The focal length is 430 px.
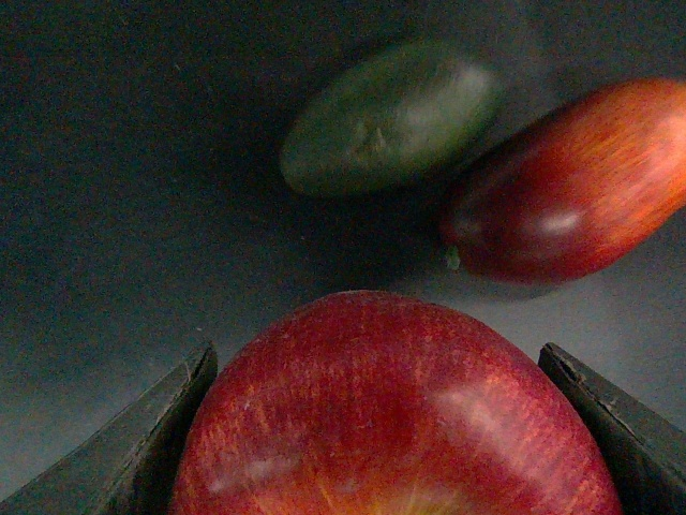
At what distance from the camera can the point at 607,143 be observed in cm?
14.8

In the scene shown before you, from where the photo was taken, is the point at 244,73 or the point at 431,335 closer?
the point at 431,335

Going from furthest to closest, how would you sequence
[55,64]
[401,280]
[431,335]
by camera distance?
1. [55,64]
2. [401,280]
3. [431,335]

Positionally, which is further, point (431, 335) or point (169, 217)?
point (169, 217)

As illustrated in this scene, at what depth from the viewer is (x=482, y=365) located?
0.067 metres

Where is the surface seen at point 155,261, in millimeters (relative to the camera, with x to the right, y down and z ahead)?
(-97, -1, 221)

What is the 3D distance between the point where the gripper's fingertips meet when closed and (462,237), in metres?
0.090

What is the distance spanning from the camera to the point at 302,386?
6.3 cm

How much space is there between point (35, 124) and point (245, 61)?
12.2cm

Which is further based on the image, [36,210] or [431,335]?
[36,210]

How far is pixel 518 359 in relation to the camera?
2.92 inches

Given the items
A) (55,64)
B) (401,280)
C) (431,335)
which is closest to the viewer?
(431,335)

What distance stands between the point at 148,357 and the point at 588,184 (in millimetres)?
212

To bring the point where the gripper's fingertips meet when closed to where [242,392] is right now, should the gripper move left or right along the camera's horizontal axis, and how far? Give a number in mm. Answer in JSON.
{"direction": "left", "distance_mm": 23}

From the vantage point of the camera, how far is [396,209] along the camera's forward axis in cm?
21.2

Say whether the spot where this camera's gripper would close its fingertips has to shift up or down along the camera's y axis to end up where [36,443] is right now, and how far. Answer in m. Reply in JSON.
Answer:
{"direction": "down", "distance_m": 0.070}

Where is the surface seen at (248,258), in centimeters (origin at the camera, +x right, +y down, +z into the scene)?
(-4.8, -0.2, 21.7)

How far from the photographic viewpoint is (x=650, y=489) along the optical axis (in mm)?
66

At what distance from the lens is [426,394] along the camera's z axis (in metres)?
0.061

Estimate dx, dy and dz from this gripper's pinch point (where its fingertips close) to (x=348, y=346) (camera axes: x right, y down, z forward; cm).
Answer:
(-0.7, -1.0, -3.4)

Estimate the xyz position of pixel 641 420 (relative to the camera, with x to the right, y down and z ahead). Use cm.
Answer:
(5.1, 2.7, 7.3)

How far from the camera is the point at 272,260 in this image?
21.6cm

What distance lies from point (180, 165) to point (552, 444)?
21.4cm

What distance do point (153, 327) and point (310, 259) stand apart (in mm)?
88

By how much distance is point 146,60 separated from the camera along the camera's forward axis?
0.762ft

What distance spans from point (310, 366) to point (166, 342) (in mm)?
176

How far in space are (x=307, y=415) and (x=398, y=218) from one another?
6.34 inches
